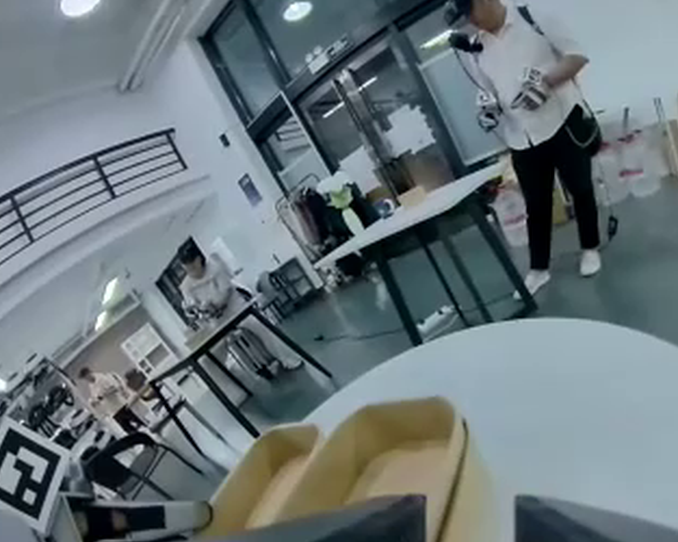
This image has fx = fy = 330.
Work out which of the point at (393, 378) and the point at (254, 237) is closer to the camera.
the point at (393, 378)

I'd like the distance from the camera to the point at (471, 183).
45 in

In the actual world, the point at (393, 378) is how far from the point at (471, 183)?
38 in

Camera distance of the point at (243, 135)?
191 in

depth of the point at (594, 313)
44 in

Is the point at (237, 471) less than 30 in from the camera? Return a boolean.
true

